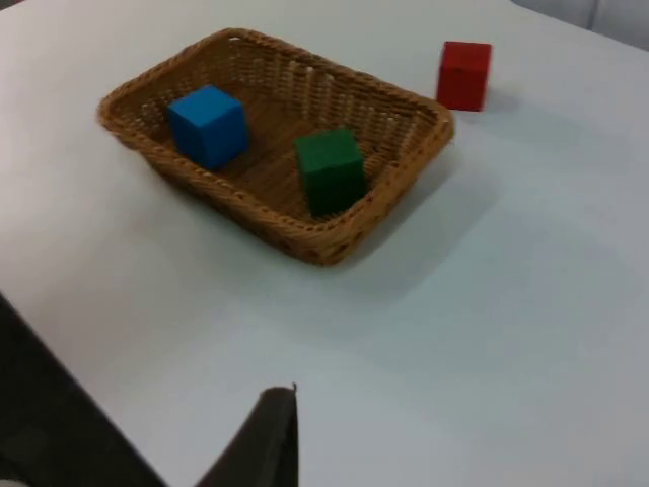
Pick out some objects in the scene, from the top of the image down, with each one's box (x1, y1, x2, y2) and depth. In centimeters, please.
1. brown wicker basket: [98, 29, 453, 265], 63.5 cm
2. red cube: [437, 42, 492, 112], 60.7 cm
3. blue cube: [168, 86, 247, 169], 55.2 cm
4. green cube: [295, 129, 367, 217], 50.3 cm

